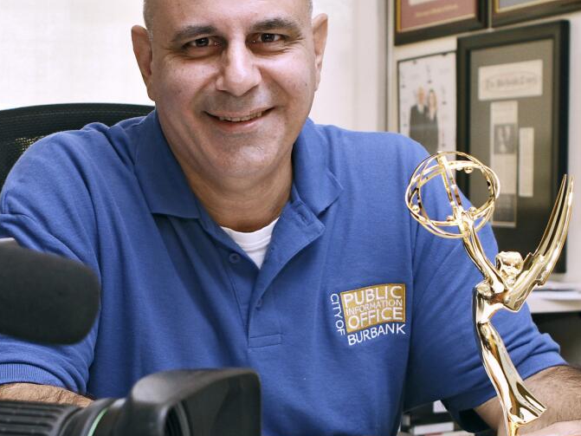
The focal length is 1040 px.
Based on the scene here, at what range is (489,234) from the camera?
1245 millimetres

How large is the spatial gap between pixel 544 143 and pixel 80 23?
1243 mm

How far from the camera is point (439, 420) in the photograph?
91.1 inches

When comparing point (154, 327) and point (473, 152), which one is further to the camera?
point (473, 152)

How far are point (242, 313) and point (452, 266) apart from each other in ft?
0.88

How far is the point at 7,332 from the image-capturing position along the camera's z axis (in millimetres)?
450

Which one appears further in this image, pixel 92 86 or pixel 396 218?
pixel 92 86

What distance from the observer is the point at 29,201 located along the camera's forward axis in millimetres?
1126

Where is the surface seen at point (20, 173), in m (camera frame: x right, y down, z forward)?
(-0.31, -0.05, 1.17)

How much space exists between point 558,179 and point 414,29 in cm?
76

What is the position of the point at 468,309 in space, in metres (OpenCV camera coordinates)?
(0.21, 0.11, 1.23)

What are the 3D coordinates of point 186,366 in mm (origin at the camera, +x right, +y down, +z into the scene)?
(-113, 162, 1126)

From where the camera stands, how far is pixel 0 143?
4.56ft

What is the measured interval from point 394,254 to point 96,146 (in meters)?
0.38

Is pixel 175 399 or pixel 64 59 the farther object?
pixel 64 59

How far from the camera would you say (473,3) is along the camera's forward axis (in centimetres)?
273

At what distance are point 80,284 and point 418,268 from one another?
84 cm

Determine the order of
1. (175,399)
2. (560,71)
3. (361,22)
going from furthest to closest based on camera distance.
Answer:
1. (361,22)
2. (560,71)
3. (175,399)

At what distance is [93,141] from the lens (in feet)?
4.07

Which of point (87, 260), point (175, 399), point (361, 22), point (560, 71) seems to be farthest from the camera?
point (361, 22)

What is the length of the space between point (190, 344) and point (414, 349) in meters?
0.29

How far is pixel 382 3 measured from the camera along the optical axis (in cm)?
313

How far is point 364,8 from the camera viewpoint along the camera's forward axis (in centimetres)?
311
